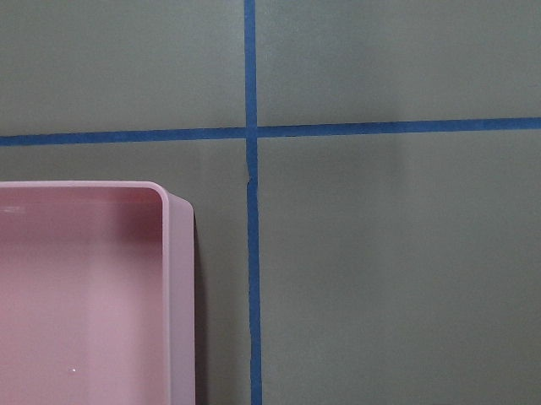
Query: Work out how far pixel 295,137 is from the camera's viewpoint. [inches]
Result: Around 14 inches.
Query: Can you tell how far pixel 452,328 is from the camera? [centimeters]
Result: Around 35 centimeters.
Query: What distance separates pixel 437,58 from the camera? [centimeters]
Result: Around 35 centimeters.
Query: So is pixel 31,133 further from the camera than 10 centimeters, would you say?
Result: Yes.
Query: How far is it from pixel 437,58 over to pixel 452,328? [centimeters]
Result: Around 24 centimeters.
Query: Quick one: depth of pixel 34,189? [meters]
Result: Around 0.27 meters.
